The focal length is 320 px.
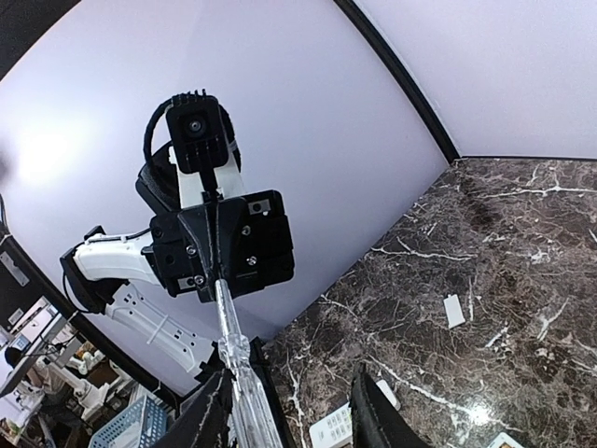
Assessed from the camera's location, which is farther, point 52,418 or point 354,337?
point 52,418

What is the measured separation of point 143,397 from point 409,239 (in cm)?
75.7

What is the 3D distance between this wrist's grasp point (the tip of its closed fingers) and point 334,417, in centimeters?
38.6

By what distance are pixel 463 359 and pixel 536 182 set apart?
0.375m

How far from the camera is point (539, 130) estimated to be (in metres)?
0.498

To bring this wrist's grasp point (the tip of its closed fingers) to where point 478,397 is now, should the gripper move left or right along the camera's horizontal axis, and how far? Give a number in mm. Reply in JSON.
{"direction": "right", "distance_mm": 223}

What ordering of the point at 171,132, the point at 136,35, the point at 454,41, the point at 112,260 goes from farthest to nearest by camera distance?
the point at 136,35
the point at 454,41
the point at 112,260
the point at 171,132

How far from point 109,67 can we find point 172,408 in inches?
33.42

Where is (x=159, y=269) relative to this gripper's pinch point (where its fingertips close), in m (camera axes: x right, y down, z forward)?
(-0.100, -0.018, 0.138)

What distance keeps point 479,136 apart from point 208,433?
83.0 centimetres

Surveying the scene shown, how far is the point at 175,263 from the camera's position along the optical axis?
0.229 m

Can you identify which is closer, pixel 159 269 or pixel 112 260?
pixel 159 269

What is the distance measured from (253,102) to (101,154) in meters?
0.358

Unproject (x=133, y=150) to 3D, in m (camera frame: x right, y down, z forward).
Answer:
(-0.336, -0.160, 0.624)

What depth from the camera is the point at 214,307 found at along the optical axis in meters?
0.715

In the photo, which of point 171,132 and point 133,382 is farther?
point 133,382

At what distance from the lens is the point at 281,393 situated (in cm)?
54.1

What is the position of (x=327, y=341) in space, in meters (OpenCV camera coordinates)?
(0.074, 0.223, 0.582)

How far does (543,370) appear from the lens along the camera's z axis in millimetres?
256

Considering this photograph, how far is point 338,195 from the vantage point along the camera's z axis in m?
0.751

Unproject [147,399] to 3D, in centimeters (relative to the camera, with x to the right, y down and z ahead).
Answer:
(-35.9, 44.2, 67.4)

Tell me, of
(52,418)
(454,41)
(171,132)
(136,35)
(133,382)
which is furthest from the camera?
(52,418)

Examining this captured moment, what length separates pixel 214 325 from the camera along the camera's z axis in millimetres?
722

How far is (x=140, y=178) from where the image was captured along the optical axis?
0.970 feet

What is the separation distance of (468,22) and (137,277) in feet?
2.349

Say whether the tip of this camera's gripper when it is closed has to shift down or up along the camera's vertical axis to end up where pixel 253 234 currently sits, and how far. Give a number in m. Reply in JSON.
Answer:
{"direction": "up", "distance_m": 0.045}

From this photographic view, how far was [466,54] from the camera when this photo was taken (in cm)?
53.3
